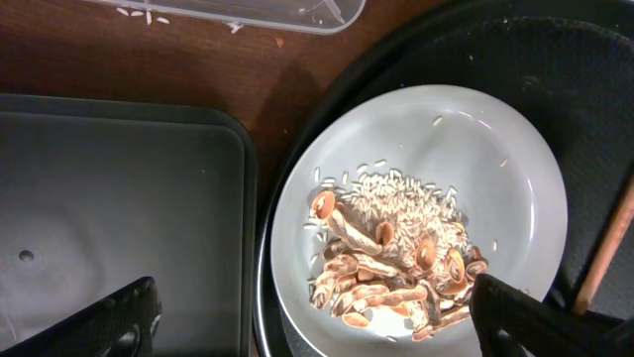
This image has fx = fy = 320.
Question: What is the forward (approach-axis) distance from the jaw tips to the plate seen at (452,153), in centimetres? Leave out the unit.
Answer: 13

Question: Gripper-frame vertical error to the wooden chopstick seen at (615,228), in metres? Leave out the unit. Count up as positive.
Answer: -0.06

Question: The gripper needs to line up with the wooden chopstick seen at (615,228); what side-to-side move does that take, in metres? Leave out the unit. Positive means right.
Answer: 0.22

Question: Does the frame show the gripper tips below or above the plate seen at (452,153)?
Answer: below

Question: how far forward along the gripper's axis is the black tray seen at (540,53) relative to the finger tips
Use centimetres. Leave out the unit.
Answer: 14

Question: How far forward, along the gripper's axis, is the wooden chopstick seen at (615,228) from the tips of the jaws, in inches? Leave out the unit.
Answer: 5

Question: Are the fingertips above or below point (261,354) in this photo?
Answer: above

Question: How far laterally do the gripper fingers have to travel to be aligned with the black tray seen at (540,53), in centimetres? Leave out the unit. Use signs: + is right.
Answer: 14

